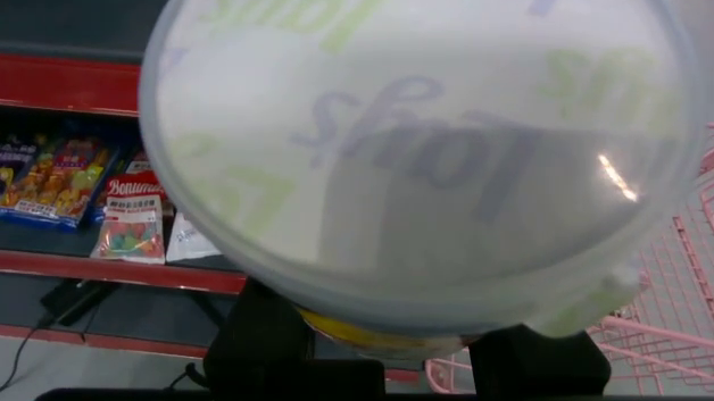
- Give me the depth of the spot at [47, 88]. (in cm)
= 29.5
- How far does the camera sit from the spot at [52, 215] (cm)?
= 64.8
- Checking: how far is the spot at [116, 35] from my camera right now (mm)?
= 300
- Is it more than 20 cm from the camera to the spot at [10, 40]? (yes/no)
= Yes.
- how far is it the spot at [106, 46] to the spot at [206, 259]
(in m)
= 0.422
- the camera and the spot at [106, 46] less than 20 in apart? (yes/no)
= Yes.
